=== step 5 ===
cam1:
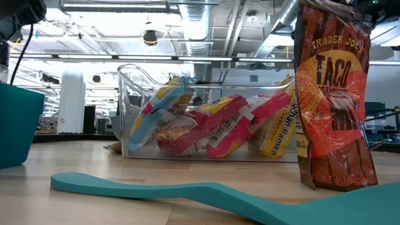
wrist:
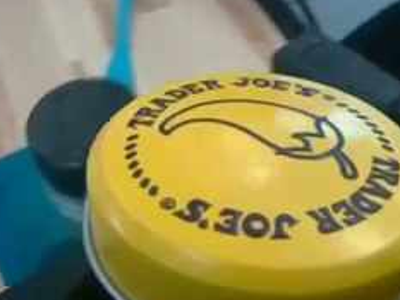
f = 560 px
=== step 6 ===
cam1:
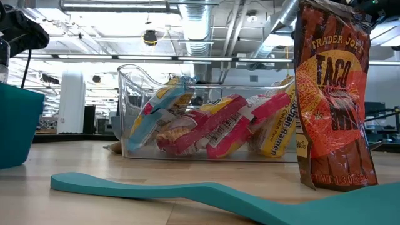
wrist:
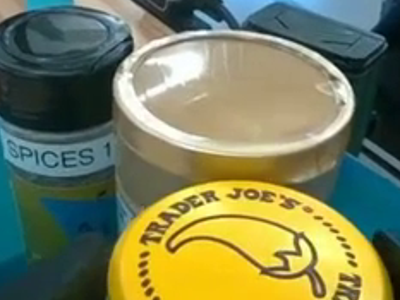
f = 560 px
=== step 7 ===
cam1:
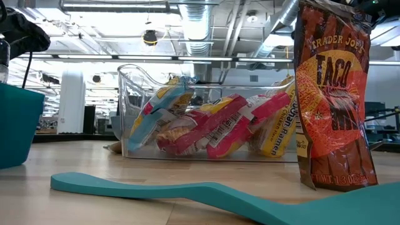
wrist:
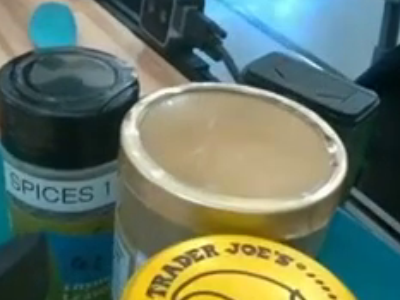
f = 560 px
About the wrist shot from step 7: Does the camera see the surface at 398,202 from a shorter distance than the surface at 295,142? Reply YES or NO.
NO
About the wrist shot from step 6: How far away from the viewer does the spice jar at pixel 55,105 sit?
15.5 centimetres
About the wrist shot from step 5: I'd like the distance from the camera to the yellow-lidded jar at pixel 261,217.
6.5 centimetres
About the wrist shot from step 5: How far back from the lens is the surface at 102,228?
7.0 centimetres
